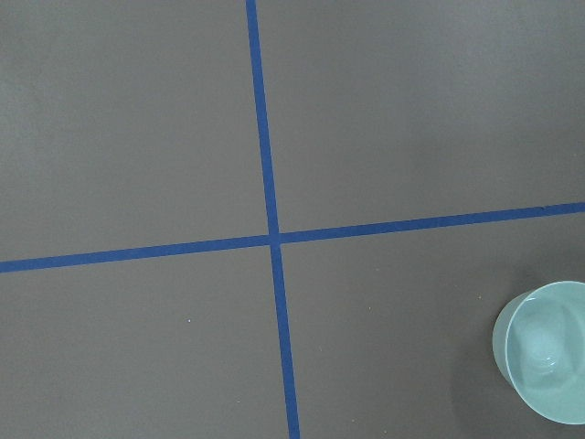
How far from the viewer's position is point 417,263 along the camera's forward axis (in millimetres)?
414

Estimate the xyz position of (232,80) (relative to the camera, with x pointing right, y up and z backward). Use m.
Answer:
(-0.060, 0.141, -0.426)

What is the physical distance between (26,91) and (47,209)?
0.395 ft

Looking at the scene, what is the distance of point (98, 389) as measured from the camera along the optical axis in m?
0.39

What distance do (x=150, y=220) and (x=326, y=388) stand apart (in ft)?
0.76

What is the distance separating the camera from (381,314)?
0.41 m

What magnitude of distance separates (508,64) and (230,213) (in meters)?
0.33

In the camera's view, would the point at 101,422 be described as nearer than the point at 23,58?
Yes

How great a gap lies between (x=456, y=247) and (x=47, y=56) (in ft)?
1.47

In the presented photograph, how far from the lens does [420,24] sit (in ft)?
1.44

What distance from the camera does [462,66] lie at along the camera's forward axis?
0.44m

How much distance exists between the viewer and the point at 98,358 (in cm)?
39.4

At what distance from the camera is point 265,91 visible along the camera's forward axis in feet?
1.40

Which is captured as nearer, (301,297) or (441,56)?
(301,297)

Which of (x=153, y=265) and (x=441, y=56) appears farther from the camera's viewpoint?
(x=441, y=56)

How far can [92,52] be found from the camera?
0.42 m

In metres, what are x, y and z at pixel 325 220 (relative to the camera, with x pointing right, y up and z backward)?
(0.033, 0.000, -0.415)

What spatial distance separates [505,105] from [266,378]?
14.24 inches

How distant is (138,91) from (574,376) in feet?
1.67

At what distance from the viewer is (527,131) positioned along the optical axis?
432 mm

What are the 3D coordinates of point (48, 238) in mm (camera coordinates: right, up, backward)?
(-232, -16, -403)
